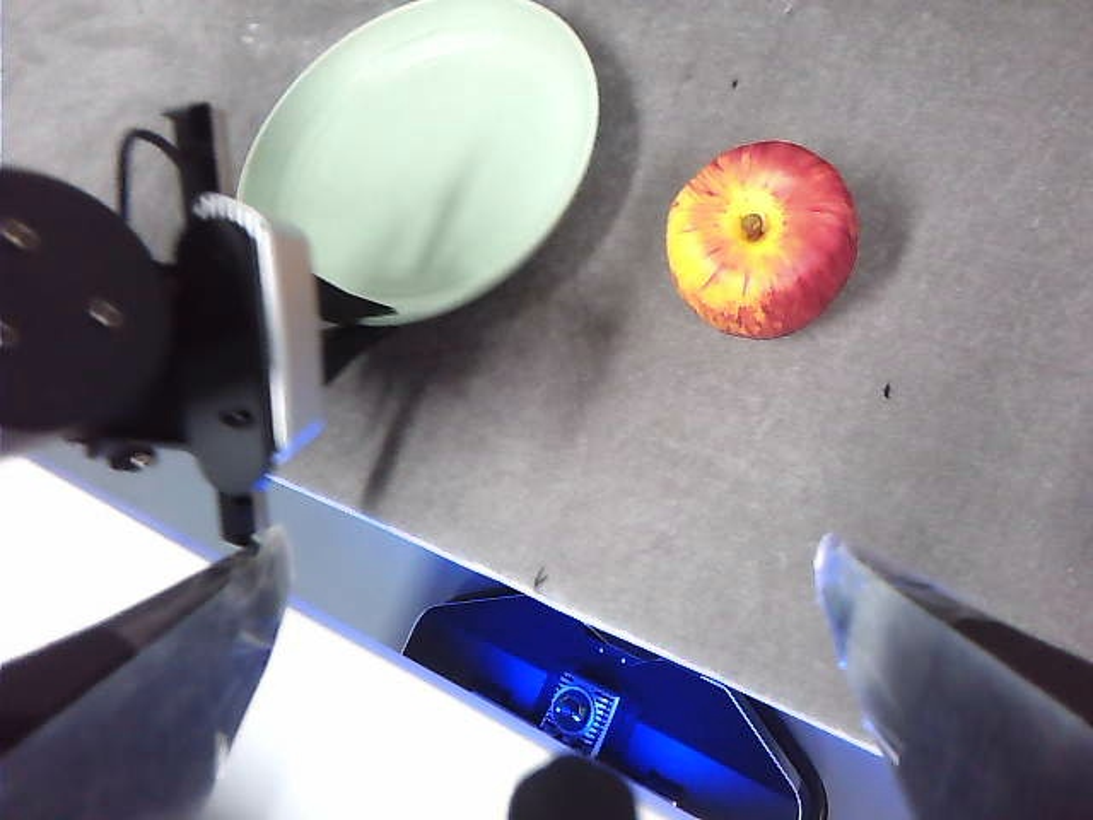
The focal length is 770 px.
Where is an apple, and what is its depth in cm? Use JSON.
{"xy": [764, 241], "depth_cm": 27.6}
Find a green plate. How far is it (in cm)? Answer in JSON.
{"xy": [427, 147], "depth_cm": 42.0}
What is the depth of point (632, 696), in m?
0.913
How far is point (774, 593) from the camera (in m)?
0.299
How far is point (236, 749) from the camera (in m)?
0.352
